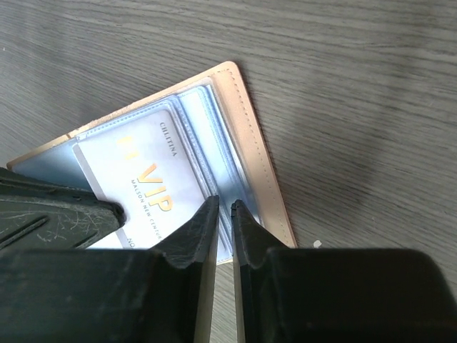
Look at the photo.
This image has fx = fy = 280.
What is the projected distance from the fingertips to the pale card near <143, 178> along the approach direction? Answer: About 0.9 centimetres.
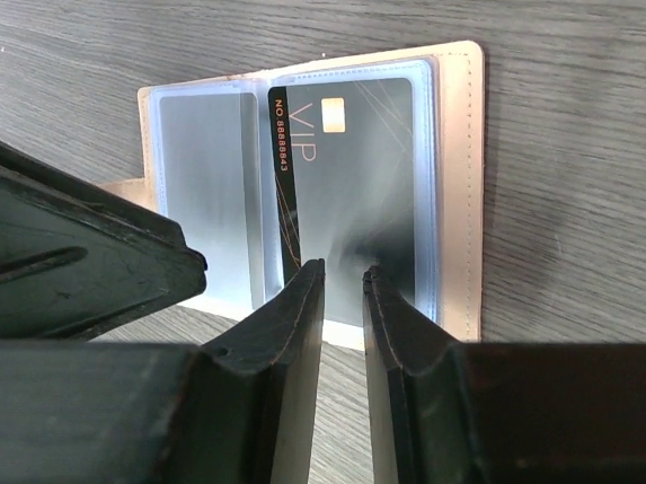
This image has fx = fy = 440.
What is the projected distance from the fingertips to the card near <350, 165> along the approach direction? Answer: About 2.4 centimetres.
